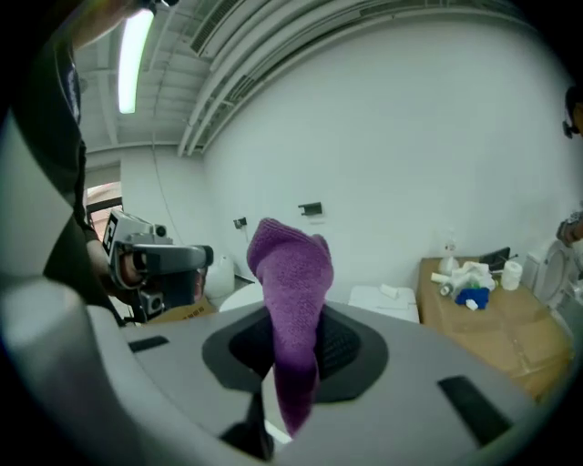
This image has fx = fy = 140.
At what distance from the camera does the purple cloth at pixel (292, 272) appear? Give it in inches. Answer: 3.2in
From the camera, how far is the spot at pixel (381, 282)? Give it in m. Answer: 0.947m
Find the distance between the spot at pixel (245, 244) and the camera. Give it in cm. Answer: 193.2cm
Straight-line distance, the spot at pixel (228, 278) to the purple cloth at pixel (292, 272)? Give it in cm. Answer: 218.9cm
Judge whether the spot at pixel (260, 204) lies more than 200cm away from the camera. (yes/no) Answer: no
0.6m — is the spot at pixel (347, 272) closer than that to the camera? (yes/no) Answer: no
